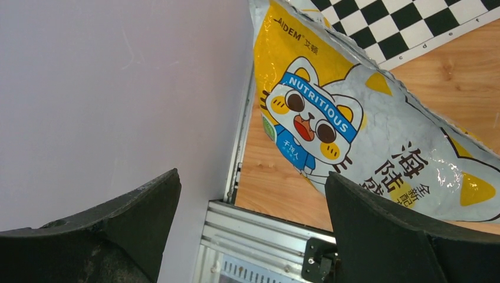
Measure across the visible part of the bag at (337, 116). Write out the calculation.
True size ≈ 23.5 cm
Endpoints: (254, 50), (467, 220)
Apparent size = √((467 - 254)² + (220 - 50)²) = 273 px
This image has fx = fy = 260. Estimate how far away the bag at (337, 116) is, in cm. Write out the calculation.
Distance = focal length · true size / apparent size = 260 · 23.5 / 273 = 22.4 cm
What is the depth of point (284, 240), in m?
0.457
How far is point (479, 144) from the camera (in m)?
0.148
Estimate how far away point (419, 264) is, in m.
0.066
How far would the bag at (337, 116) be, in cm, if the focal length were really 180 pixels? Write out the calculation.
Distance = focal length · true size / apparent size = 180 · 23.5 / 273 = 15.5 cm
